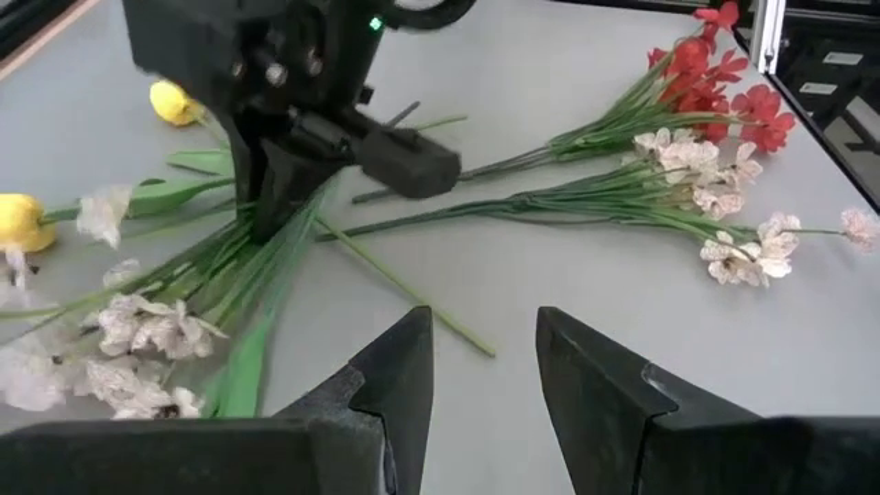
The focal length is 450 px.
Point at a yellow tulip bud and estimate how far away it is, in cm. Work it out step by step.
Position in the image: (25, 234)
Opposite edges: (27, 195), (27, 252)
Span in the image = 252 - 195 = 57 px
True span: about 3.2 cm
Distance = focal length * true span / span in the image = 450 * 3.2 / 57 = 25.3 cm
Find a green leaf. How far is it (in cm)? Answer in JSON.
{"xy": [209, 162], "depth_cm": 31.1}
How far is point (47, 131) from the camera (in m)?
0.329
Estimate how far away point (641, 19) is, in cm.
52.4
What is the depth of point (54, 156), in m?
0.313
